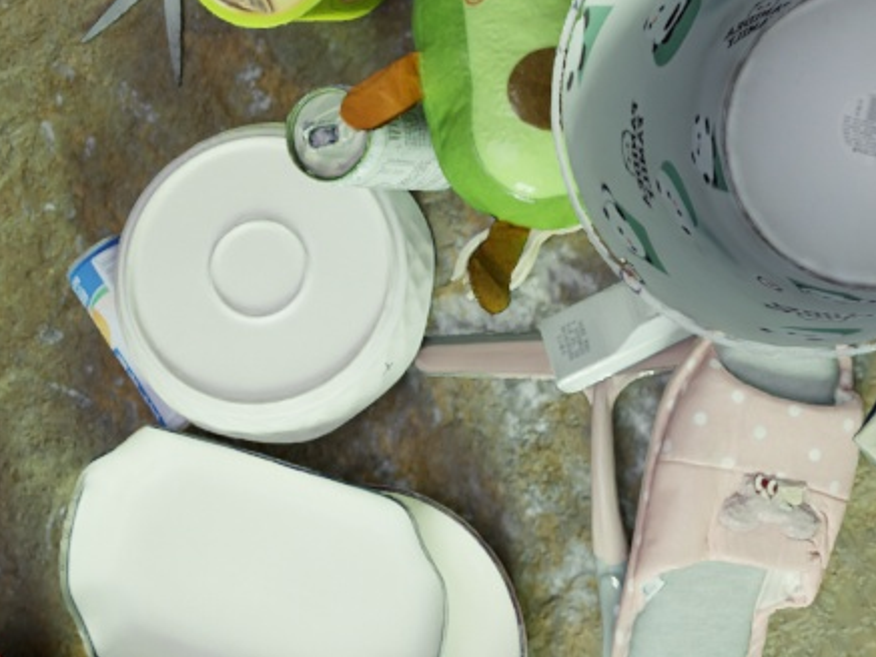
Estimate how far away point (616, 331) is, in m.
1.062
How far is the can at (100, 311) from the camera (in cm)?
119.6
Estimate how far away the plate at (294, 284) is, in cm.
114.2
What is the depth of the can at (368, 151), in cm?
108.8
